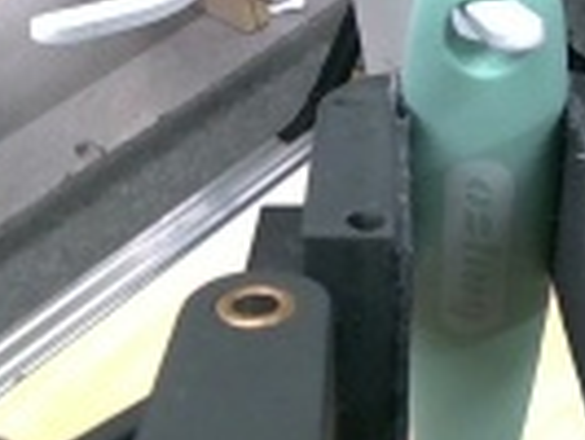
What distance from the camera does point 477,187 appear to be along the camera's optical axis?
104mm

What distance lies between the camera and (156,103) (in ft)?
5.78

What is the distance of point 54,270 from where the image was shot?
5.032 ft

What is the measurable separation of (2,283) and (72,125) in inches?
14.10

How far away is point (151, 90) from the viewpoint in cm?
179.3

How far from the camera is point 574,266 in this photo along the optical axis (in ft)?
0.31

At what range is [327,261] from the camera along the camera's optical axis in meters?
0.08

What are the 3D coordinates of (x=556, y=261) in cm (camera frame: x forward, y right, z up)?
(11.3, 3.1, -0.5)

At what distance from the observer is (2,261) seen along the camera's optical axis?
156.9cm

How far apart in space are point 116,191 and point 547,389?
3.934 ft

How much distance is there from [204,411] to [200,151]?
1.62m

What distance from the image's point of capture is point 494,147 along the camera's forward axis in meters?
0.10

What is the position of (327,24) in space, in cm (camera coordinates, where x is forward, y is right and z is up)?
(185.4, 7.1, 38.7)

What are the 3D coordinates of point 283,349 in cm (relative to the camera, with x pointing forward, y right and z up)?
(6.8, 0.0, -0.9)

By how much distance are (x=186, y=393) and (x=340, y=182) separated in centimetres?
2.8

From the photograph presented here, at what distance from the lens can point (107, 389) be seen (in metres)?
0.59
